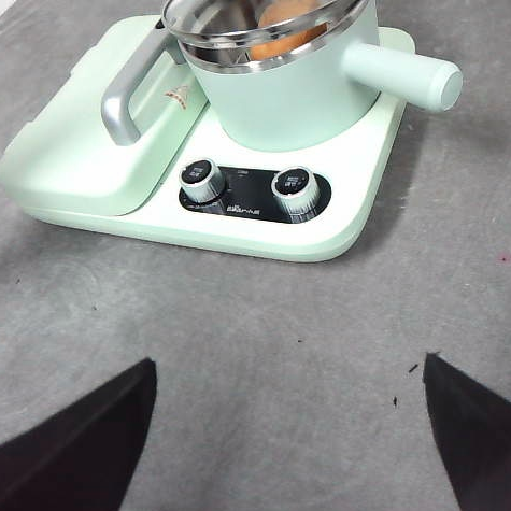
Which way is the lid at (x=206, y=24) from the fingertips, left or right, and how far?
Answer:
6.6 cm to the left.
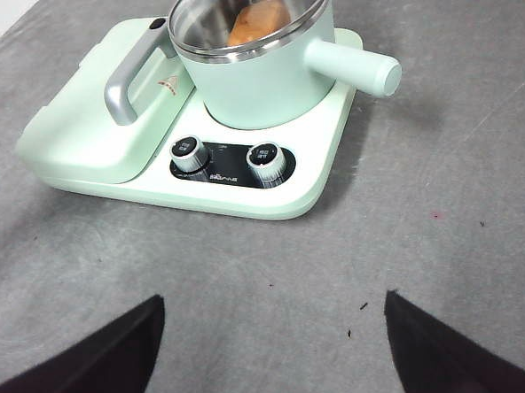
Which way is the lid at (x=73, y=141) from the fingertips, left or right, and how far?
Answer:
21.2 cm to the left.
